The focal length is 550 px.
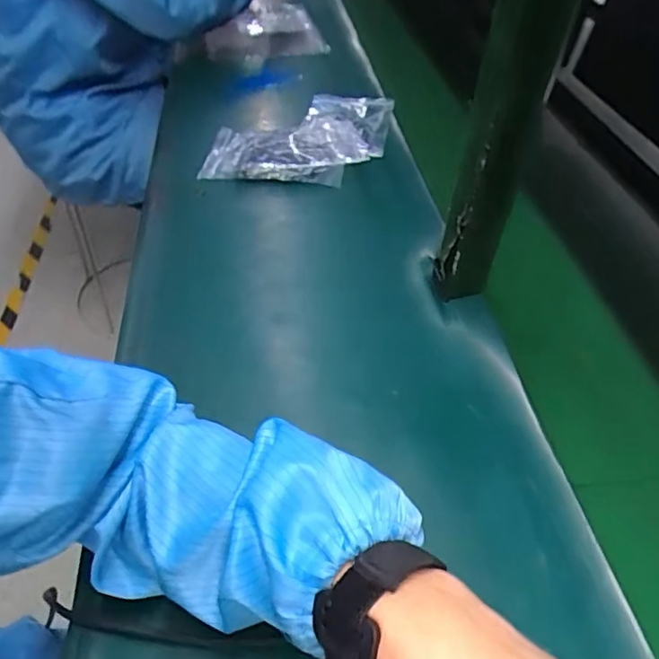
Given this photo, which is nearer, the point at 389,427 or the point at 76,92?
the point at 389,427

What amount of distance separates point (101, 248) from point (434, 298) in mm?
1244

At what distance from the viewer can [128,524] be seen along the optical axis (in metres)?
0.32

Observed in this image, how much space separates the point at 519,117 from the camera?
17.36 inches

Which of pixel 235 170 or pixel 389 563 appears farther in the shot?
pixel 235 170

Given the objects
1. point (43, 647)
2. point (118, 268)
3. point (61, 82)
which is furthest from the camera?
point (118, 268)

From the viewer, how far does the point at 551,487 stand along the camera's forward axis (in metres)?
0.41

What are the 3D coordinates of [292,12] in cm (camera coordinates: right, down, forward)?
(-9.1, -77.2, 133.4)

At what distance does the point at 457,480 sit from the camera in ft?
1.45

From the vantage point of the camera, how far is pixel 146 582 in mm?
336

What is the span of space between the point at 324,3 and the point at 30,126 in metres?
0.86

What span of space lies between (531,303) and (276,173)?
37.4 cm

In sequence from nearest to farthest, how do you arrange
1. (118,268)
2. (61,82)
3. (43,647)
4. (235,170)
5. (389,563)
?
(389,563) < (43,647) < (235,170) < (61,82) < (118,268)

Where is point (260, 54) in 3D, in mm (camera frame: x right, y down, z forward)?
(-139, -556, 1108)

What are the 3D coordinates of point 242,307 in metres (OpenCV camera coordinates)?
(-0.090, -0.023, 0.568)

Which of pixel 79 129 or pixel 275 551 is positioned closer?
pixel 275 551

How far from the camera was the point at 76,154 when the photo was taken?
3.812 feet

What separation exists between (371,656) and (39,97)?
1209mm

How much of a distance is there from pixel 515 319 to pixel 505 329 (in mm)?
18

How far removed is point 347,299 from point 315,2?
1.30m

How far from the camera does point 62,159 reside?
117.1 cm

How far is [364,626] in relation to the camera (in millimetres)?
220

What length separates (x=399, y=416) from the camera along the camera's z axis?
479 mm
